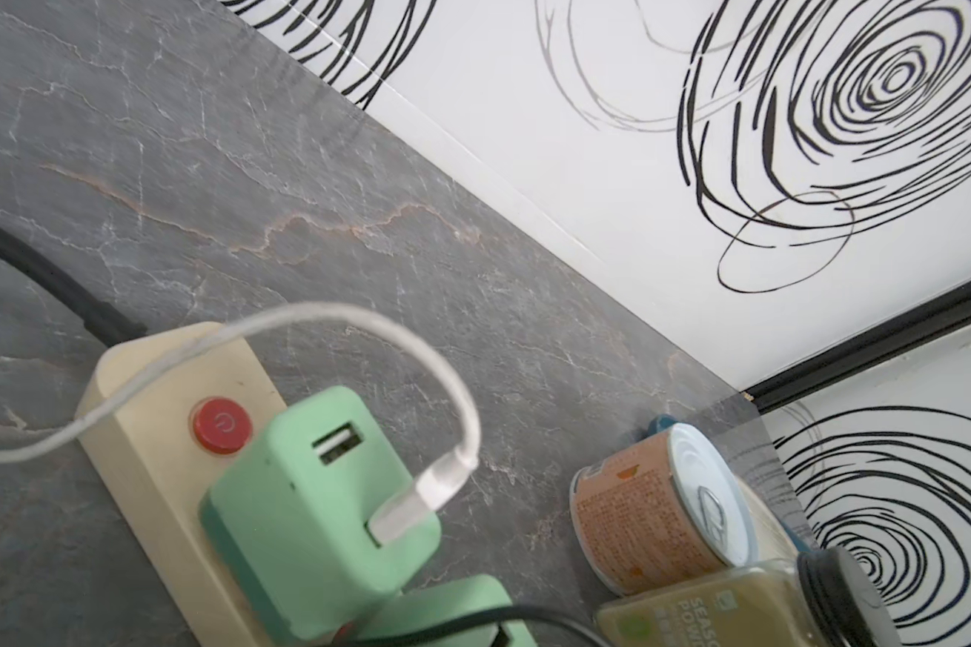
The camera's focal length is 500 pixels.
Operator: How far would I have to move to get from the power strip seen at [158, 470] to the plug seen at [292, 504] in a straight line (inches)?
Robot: 1.9 in
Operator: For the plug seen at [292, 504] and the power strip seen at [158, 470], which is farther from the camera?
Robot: the power strip
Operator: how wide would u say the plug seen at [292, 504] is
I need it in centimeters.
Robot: 4.7 cm
